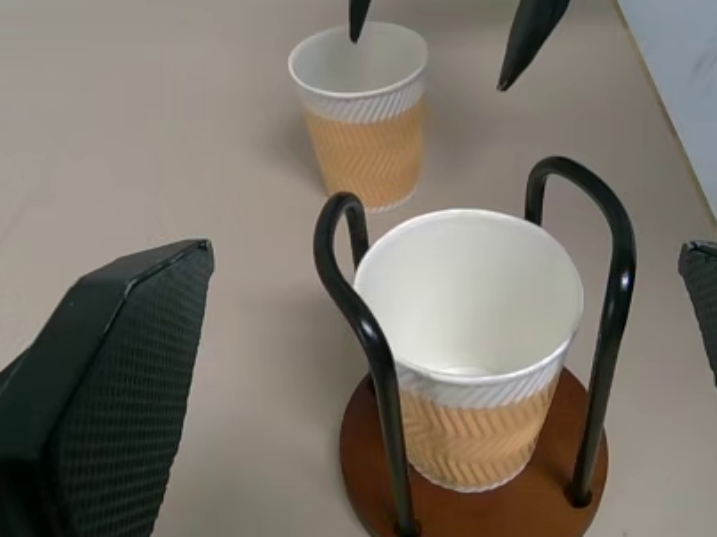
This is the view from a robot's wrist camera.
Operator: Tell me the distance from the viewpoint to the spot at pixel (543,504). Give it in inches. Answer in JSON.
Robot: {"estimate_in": 10}
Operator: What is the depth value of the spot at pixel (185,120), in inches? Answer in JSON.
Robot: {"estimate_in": 18}
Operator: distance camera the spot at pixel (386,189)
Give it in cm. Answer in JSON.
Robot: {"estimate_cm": 36}
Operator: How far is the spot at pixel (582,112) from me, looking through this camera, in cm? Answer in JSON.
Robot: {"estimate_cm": 41}
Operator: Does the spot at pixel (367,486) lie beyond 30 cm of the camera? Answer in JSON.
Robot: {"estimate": false}
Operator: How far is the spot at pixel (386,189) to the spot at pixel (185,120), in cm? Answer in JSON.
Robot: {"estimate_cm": 16}
